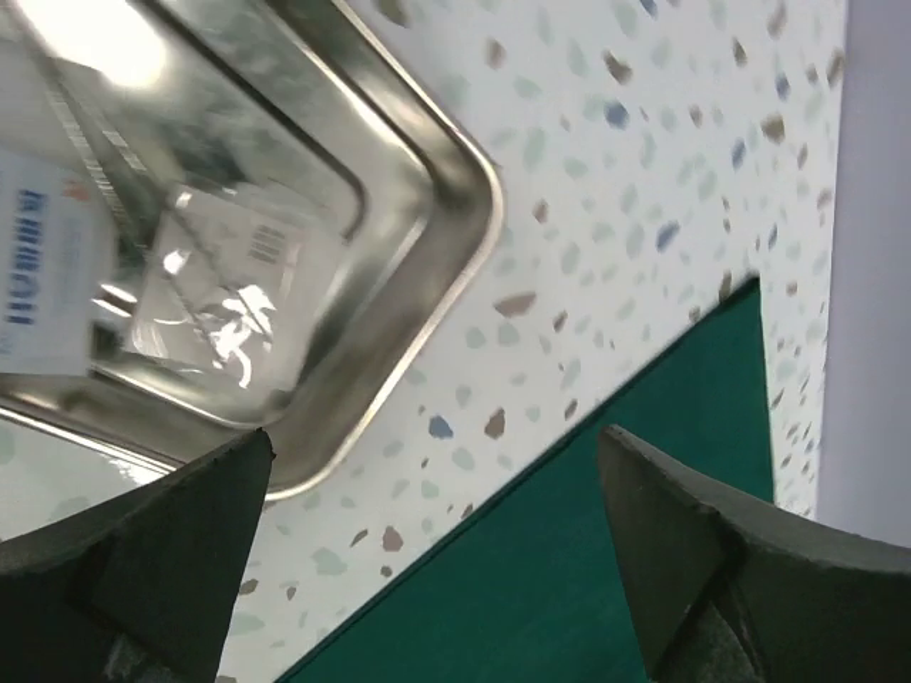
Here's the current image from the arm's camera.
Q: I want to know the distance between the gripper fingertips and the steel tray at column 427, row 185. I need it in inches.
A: Roughly 5.4 in.
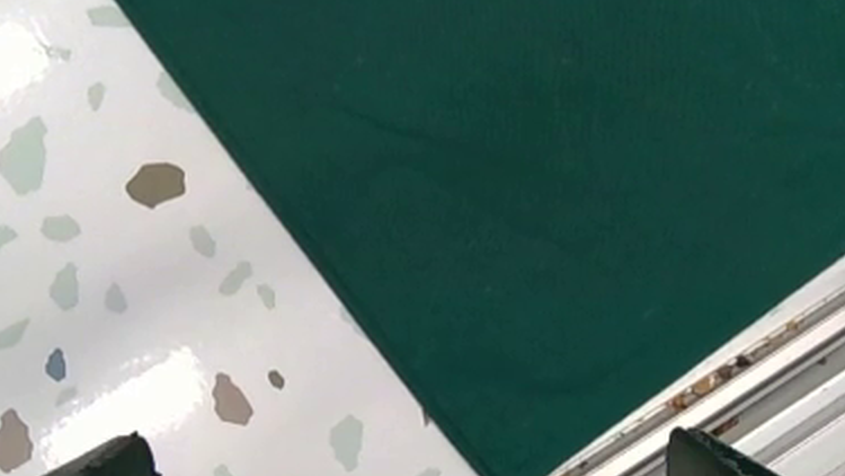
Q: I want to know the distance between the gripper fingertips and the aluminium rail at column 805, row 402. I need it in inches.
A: Roughly 10.6 in.
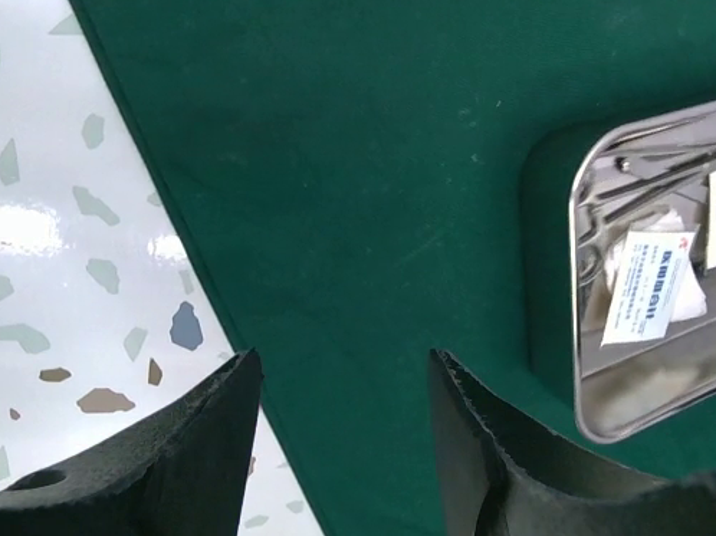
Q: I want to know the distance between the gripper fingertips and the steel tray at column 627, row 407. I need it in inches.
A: Roughly 9.1 in.
